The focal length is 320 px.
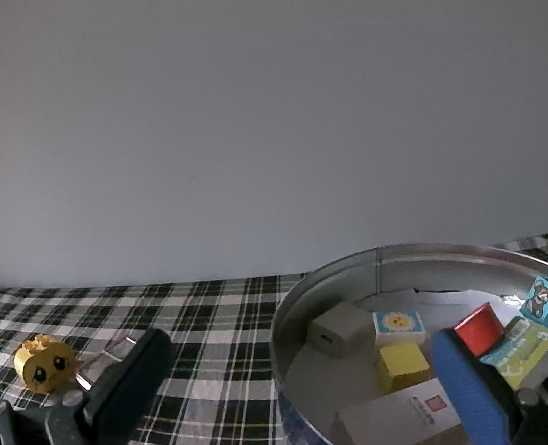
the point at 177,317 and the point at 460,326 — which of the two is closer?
the point at 460,326

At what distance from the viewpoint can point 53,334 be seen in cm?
29.5

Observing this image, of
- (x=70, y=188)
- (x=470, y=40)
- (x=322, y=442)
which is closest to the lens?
(x=322, y=442)

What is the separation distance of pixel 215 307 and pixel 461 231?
34.7 centimetres

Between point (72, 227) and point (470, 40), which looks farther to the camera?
point (72, 227)

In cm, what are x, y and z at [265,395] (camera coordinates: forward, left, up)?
(21.1, 0.8, -13.0)

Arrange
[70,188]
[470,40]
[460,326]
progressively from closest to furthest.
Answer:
1. [460,326]
2. [470,40]
3. [70,188]

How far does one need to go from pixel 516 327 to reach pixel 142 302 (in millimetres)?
395

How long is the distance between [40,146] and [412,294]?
0.526 meters

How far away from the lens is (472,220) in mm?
384

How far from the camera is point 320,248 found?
1.296 ft

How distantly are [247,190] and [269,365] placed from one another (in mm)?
207

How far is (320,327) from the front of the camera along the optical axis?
9.37 inches

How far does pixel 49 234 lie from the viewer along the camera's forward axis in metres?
0.392

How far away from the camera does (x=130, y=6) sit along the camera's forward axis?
0.983 ft

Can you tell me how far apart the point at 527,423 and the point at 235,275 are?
38.0cm

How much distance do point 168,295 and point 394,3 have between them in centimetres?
46.3

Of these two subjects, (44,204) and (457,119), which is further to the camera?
(44,204)

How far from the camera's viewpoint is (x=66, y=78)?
1.076 ft

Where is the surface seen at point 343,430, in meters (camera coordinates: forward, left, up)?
(0.140, -0.036, -0.113)

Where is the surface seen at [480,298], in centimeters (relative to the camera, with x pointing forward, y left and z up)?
(26.5, -21.1, -7.6)

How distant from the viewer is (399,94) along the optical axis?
1.095 feet

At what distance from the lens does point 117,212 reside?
1.256 feet
